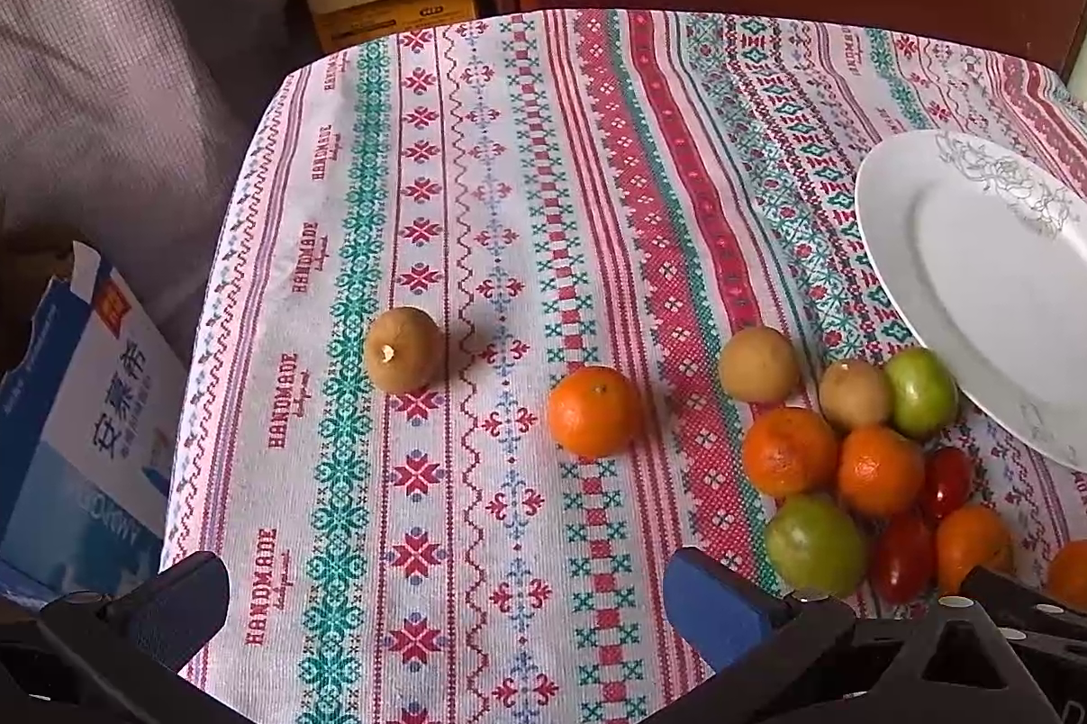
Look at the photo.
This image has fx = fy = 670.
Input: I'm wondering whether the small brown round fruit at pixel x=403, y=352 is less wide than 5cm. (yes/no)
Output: yes
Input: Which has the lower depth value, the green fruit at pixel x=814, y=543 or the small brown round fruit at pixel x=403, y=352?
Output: green fruit
